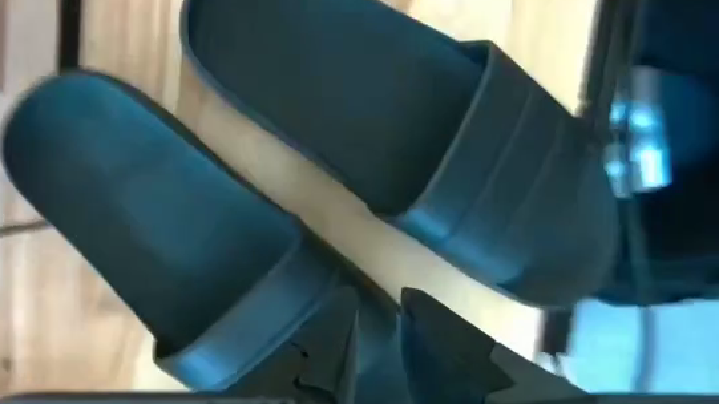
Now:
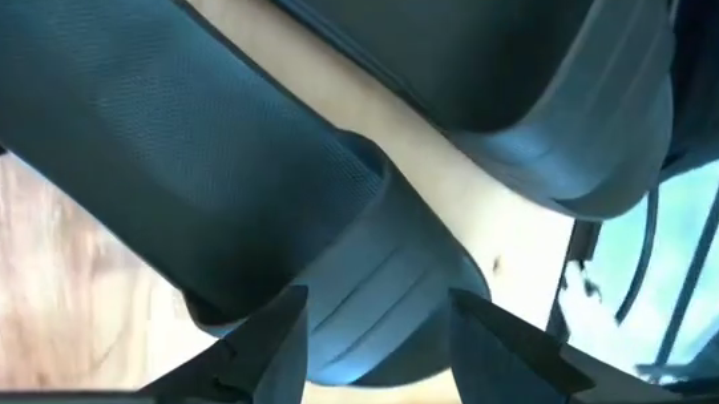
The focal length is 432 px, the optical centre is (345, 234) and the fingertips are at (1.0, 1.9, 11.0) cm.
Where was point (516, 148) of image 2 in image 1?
[425, 226]
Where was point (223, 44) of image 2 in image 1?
[200, 150]
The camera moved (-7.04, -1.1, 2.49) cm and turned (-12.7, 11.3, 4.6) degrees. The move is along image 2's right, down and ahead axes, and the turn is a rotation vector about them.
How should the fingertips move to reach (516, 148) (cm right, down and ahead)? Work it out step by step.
Same point in image 1: (425, 226)
Lens distortion: small
With the camera's turn undone = (425, 226) rotated by (12.7, -11.3, -4.6) degrees = (335, 126)
Disparity in x = 335 - 516 = -181 px
Pixels from centre = 335 - 345 = -10 px
Depth = (focal length × move right - pixels from centre × move ahead) / disparity = (432 × (-7.04) - (-10) × 2.49) / (-181) = (-3041.28 - (-24.9)) / (-181) = -3016.38 / (-181) = 16.7 cm
Right of the camera = (x - centre x) × depth / focal length = (516 - 345) × 16.7 / 432 = 6.6 cm
Down from the camera = (y - centre y) × depth / focal length = (148 - 234) × 16.7 / 432 = -3.3 cm
From the fingertips = (right, down, depth) - fingertips = (6.6, -3.3, 16.7) - (1.0, 1.9, 11.0) = (5.6, -5.2, 5.7) cm
If I closed now, would that point be between the fingertips? no
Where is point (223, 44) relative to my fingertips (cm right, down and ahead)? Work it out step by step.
Same point in image 1: (200, 150)
Lens distortion: small
With the camera's turn undone = (200, 150) rotated by (12.7, -11.3, -4.6) degrees = (69, 48)
Disparity in x = 69 - 223 = -154 px
Pixels from centre = 69 - 345 = -276 px
Depth = (focal length × move right - pixels from centre × move ahead) / disparity = (432 × (-7.04) - (-276) × 2.49) / (-154) = (-3041.28 - (-687.24)) / (-154) = -2354.04 / (-154) = 15.3 cm
Right of the camera = (x - centre x) × depth / focal length = (223 - 345) × 15.3 / 432 = -4.3 cm
Down from the camera = (y - centre y) × depth / focal length = (44 - 234) × 15.3 / 432 = -6.7 cm
From the fingertips = (right, down, depth) - fingertips = (-4.3, -6.7, 15.3) - (1.0, 1.9, 11.0) = (-5.3, -8.6, 4.3) cm
If I closed now, would that point be between the fingertips? no
